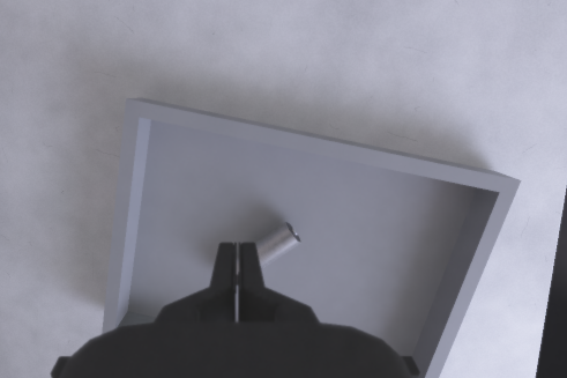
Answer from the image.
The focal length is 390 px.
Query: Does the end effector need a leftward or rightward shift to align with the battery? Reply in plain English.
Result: Hmm, right.
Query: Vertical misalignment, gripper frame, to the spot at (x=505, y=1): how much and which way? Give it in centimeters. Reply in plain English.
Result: Looks like 9.2 cm up.
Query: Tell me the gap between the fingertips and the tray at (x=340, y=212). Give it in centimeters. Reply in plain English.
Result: Something like 9.4 cm.
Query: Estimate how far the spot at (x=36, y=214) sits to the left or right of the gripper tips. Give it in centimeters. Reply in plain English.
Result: About 12.3 cm left.
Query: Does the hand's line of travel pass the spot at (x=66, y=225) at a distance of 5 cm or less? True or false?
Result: False.
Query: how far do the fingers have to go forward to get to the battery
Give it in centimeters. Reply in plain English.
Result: 6.0 cm ahead.
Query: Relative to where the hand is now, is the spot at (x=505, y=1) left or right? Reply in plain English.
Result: I'm going with right.
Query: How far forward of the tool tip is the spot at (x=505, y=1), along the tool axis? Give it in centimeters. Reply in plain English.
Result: 8.7 cm in the pointing direction.
